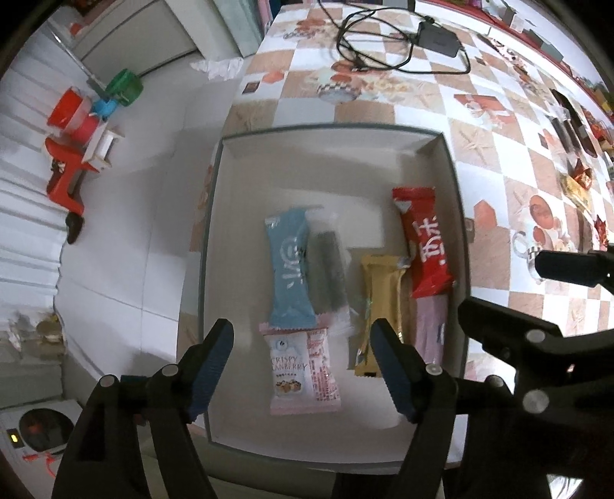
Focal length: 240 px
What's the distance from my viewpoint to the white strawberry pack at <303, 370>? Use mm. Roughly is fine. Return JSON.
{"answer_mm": 170}

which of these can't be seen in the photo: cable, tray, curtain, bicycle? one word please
bicycle

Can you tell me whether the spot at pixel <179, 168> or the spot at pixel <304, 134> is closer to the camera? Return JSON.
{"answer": "spot at pixel <304, 134>"}

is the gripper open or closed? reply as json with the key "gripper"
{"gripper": "open"}

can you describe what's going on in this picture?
a black gripper is reaching over a shallow, light-coloured tray that holds several wrapped snack packs in blue, red, gold and pink. the tray sits on a table with a checkered, patterned cover, with a black cable and other small items around it. off to the left there's a pale tiled floor with a red stool, some small buckets and a white curtain.

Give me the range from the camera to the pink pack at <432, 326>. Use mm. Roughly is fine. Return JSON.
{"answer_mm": 163}

